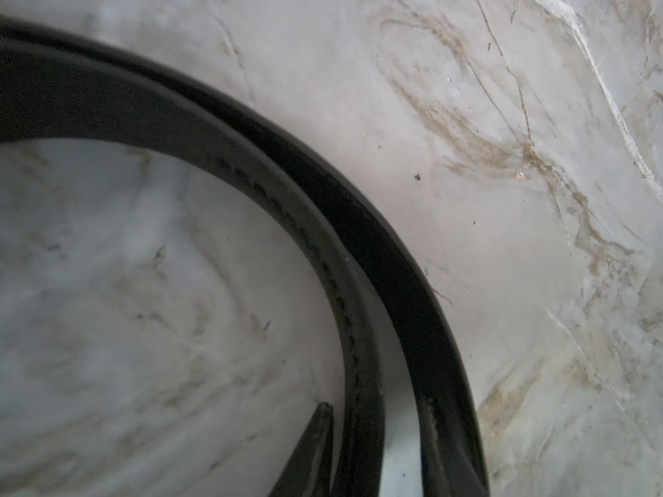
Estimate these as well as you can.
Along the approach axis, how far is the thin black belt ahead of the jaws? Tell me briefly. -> 1.5 cm more.
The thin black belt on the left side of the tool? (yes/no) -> Yes
